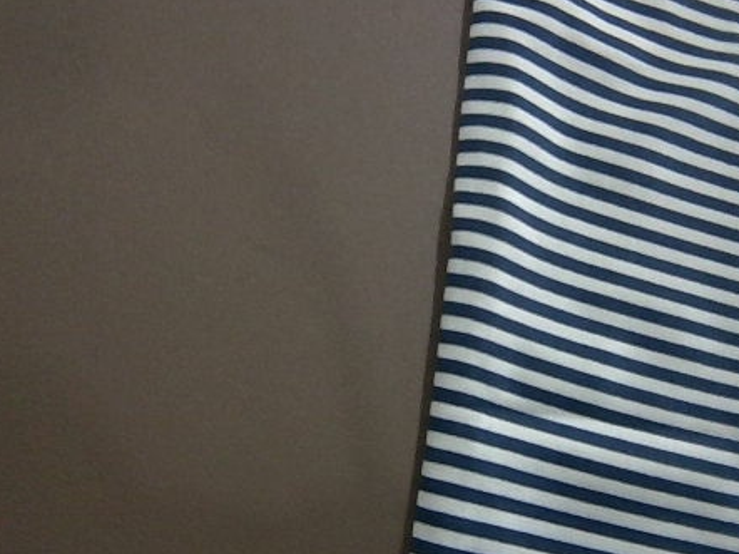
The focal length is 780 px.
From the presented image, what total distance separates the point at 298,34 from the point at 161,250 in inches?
2.31

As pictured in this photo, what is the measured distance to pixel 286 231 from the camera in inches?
6.76

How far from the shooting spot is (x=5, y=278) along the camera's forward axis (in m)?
0.161

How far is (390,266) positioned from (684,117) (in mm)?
87

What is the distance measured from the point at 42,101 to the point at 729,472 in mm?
175

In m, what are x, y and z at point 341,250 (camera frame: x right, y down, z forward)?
(-0.006, -0.006, 0.173)

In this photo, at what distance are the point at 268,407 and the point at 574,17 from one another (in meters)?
0.120

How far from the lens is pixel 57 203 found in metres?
0.165

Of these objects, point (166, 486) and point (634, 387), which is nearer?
point (166, 486)

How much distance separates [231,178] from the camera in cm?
17.2

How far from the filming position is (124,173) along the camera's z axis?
0.552 feet

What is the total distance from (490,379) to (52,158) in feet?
0.345

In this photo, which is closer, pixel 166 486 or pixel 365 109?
pixel 166 486

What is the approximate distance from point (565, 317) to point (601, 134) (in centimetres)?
4.7

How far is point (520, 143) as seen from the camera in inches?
7.16

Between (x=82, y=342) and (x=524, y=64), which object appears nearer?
(x=82, y=342)

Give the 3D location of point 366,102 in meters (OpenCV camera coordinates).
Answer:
(-0.001, -0.040, 0.180)

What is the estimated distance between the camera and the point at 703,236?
19.0 cm

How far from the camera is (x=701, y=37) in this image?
202mm

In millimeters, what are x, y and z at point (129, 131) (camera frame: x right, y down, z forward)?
(-52, -31, 170)

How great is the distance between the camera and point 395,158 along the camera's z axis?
0.586 ft
